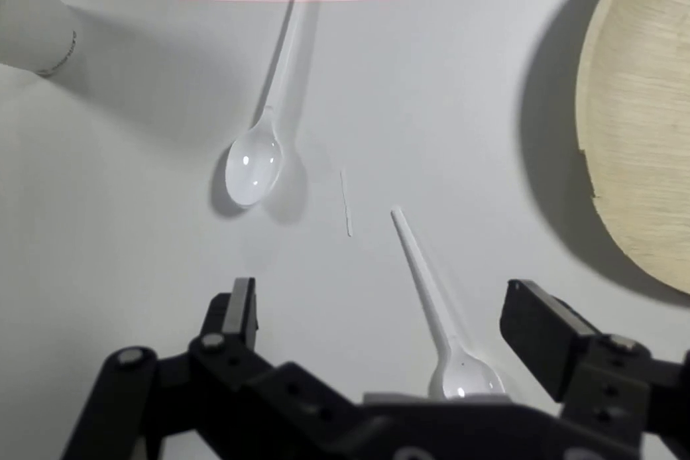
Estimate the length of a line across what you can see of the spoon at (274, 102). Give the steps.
Physical span: about 13.2 cm
Edges: (240, 205), (299, 27)
Span in pixels = sqrt((299 - 240)^2 + (205 - 27)^2) = 188 px
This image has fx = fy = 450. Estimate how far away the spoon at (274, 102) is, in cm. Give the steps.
Depth = focal length * physical span / span in pixels = 450 * 13.2 / 188 = 31.6 cm
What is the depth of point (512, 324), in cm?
15.4
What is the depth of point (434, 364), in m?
0.318
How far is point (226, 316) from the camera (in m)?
0.129
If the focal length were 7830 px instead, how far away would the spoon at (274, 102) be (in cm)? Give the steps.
Depth = focal length * physical span / span in pixels = 7830 * 13.2 / 188 = 549.8 cm
